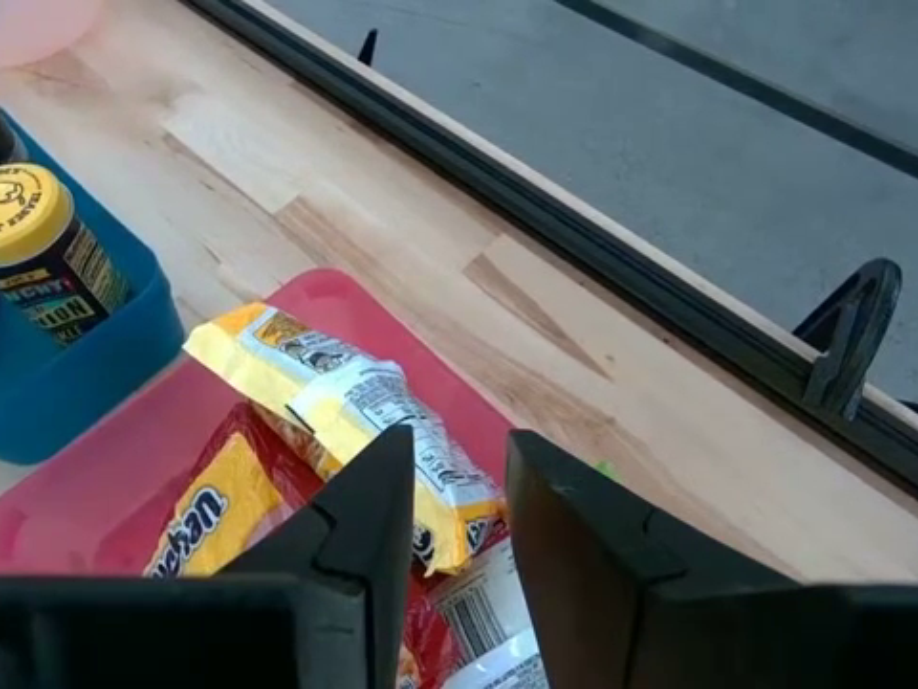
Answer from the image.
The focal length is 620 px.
(1) Does reaching the yellow snack packets located at x=347, y=414 mean moving the hand left or right?
Solution: left
(2) If the hand keeps moving straight where it points, how far until the fingertips are level with the yellow snack packets located at x=347, y=414?
Solution: 82 mm
